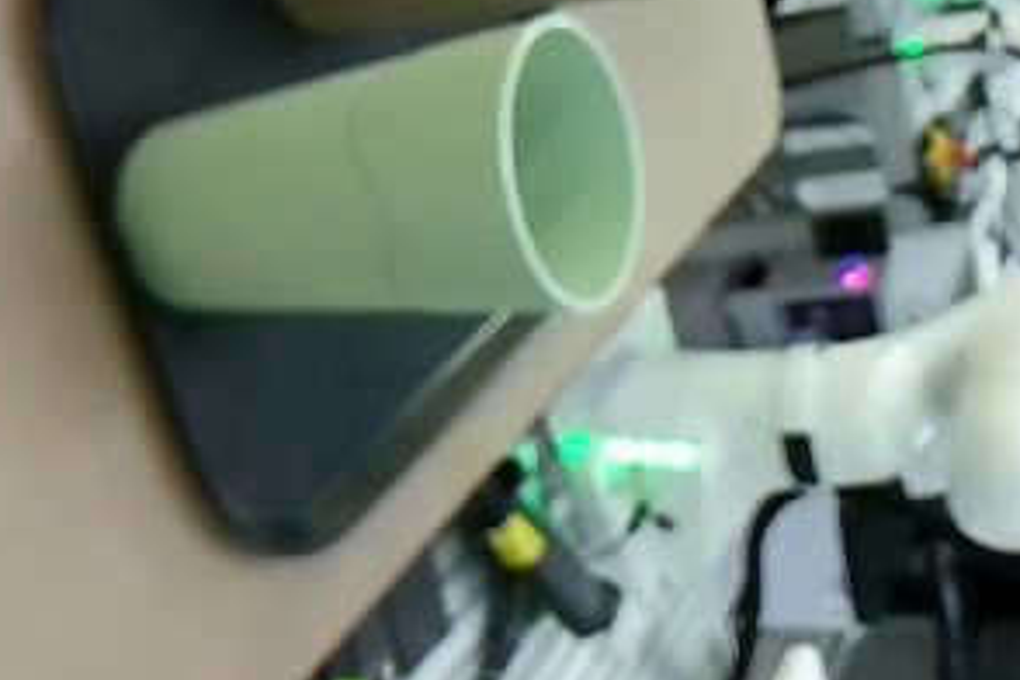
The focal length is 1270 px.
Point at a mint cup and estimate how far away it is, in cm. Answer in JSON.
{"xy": [449, 178], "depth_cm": 33.2}
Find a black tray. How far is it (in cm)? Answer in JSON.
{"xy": [303, 411], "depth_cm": 48.2}
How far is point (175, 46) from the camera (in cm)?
43.3
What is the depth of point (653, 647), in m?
1.09
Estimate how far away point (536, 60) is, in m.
0.37
